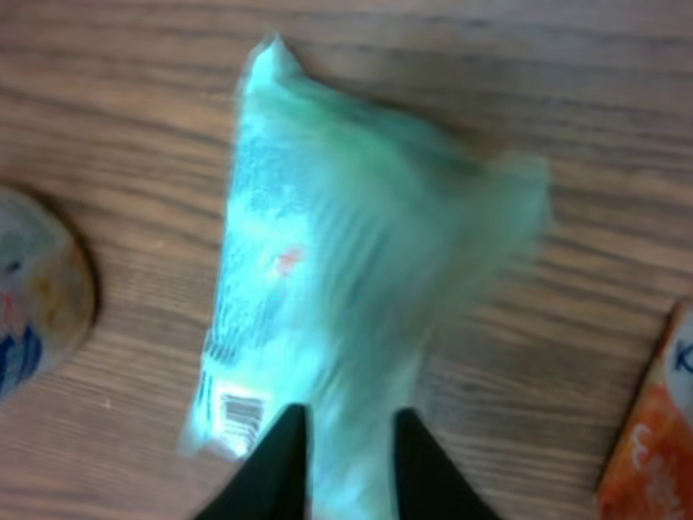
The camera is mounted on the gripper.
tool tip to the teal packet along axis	5.4 centimetres.
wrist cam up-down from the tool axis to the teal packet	Up by 2.5 centimetres.
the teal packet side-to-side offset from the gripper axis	Right by 0.6 centimetres.
